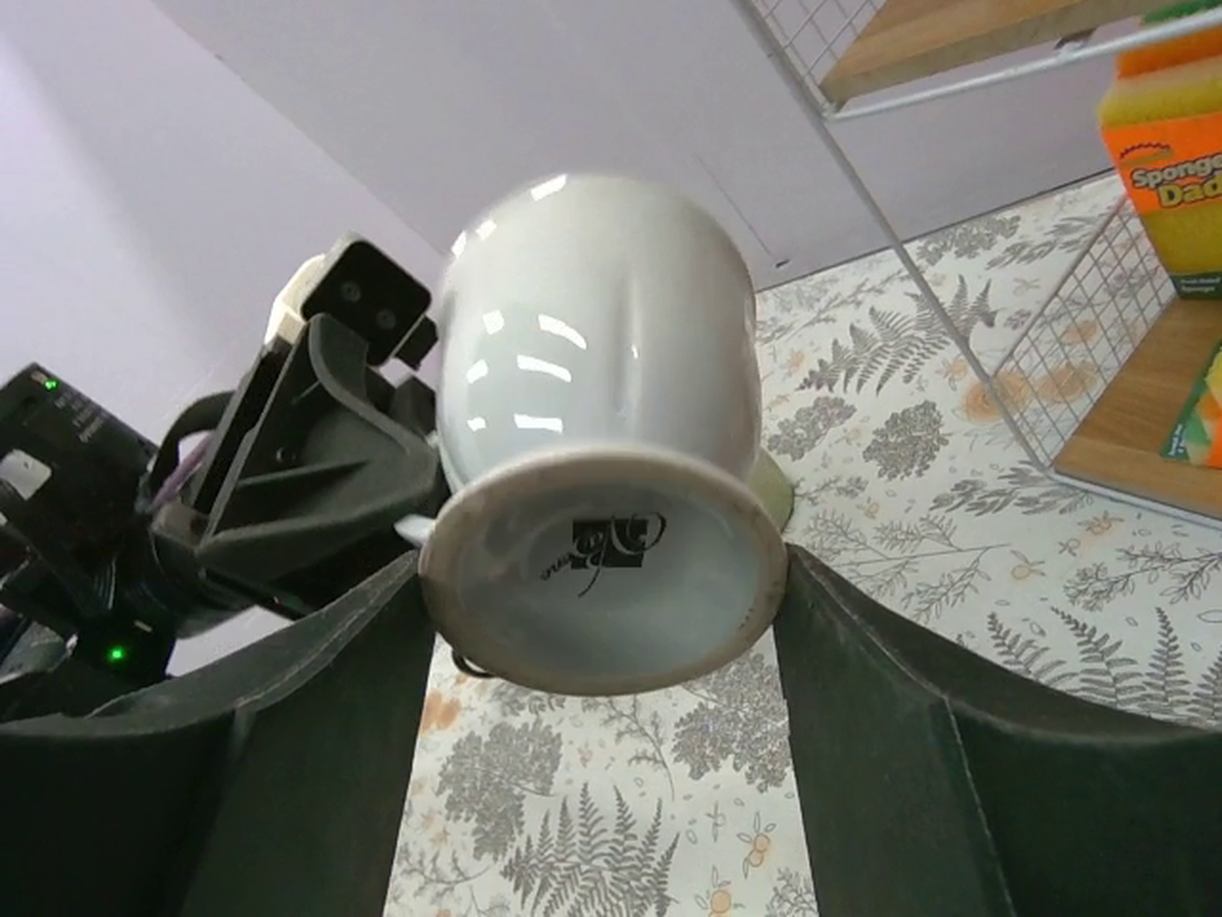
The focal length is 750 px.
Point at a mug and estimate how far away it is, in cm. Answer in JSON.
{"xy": [604, 553], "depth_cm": 13.5}
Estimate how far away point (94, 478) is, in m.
0.269
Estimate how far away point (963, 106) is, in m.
0.535
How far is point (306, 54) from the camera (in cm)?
76.1
